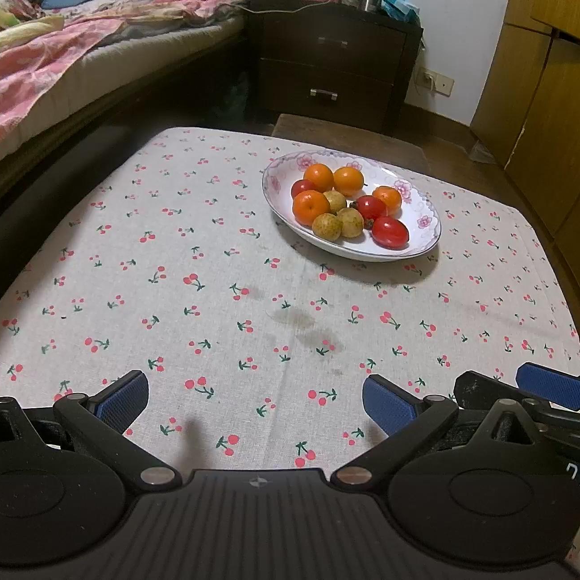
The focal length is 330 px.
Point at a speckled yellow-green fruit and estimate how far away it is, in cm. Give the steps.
Position in the image: (326, 226)
Edge pixels: (313, 221), (340, 231)
Apparent span = √((340 - 313)² + (231 - 221)²) = 29 px
Actual span ≈ 2.5 cm
Depth = focal length × actual span / apparent span = 330 × 2.5 / 29 = 28.4 cm
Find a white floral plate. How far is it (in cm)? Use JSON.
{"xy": [418, 214], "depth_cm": 31.9}
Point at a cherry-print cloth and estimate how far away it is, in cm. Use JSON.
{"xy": [173, 275], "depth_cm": 26.0}
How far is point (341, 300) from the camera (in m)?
0.262
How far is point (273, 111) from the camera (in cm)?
104.0
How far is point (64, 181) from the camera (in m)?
0.297
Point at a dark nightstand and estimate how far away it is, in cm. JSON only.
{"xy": [337, 63], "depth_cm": 85.9}
